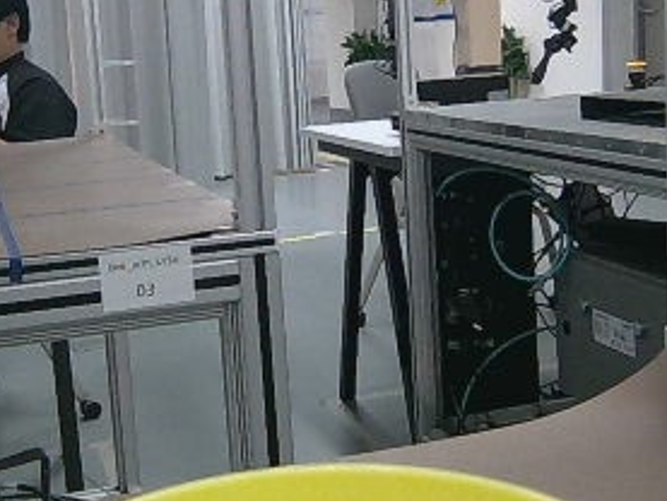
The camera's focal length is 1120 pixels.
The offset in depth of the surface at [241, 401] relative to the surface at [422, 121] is -1124mm.
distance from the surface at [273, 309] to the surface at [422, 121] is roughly 1194mm
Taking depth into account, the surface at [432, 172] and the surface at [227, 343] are 1295mm apart.
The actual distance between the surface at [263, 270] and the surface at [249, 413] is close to 133mm.
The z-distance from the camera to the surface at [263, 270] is 1015mm.
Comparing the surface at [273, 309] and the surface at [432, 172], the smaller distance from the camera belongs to the surface at [273, 309].
